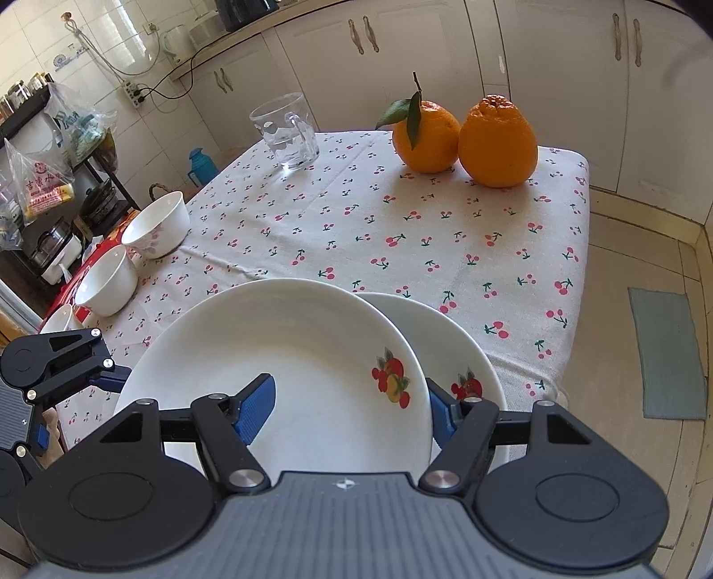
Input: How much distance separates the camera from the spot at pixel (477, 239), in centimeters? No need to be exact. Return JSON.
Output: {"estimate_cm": 26}
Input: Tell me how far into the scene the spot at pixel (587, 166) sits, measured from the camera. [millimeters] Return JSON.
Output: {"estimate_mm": 285}
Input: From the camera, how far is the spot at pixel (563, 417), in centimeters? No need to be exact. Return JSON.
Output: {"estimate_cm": 7}
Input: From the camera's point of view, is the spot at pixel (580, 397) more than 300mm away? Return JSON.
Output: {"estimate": true}
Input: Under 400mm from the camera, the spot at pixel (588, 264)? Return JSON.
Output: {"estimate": false}
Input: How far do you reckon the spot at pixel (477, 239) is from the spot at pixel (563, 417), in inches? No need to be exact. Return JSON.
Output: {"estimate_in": 8}
